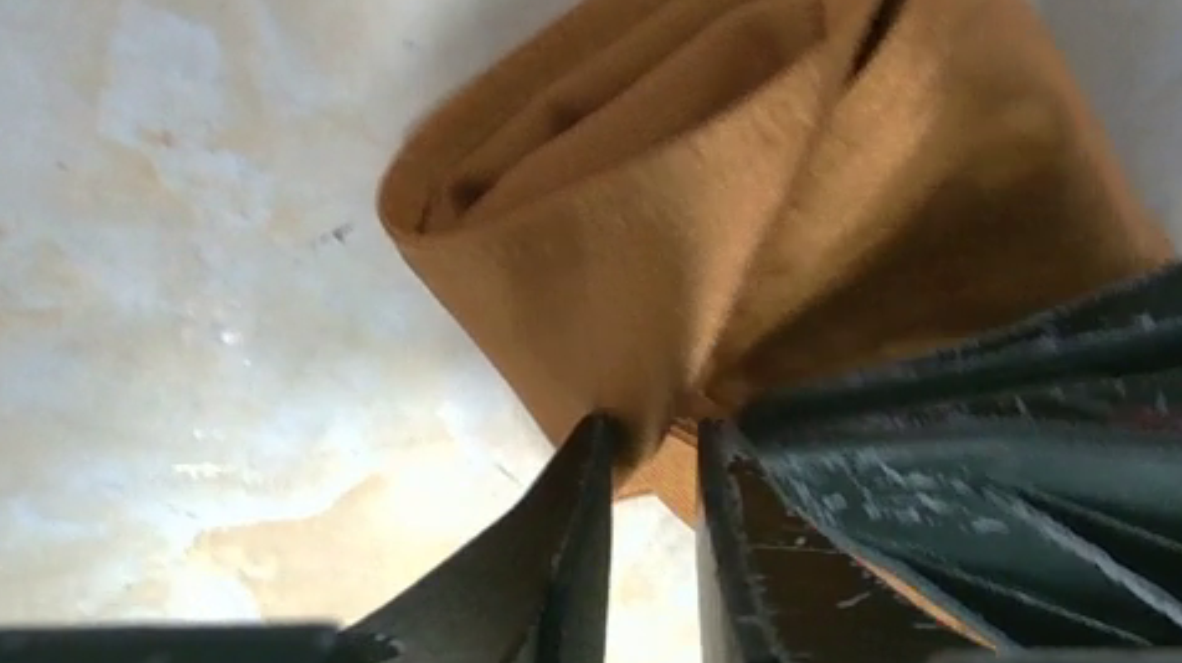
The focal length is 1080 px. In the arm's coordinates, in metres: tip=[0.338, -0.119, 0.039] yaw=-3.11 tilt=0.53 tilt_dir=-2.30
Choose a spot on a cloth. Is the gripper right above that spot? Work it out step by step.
Cloth: at (773, 177)
Spot straight below the gripper: (655, 447)
Error right in the image ≈ 0.012 m
Error up in the image ≈ 0.041 m
Image right, in the arm's axes = (cos(yaw), sin(yaw)) = (cos(-3.11), sin(-3.11)) = (-1.000, -0.032)
Image up, in the arm's axes = (-sin(yaw), cos(yaw)) = (0.032, -1.000)
Move = error right × image right + error up × image up = 0.012 × (-1.000, -0.032) + 0.041 × (0.032, -1.000) = (-0.011, -0.041) m
Goal = tip + move = (0.338, -0.119) + (-0.011, -0.041) = (0.327, -0.160) m
Distance to move = √((-0.011)² + (-0.041)²) = 0.042 m
Lined up (within 0.02 m)? 0.042 ≥ 0.02, so no
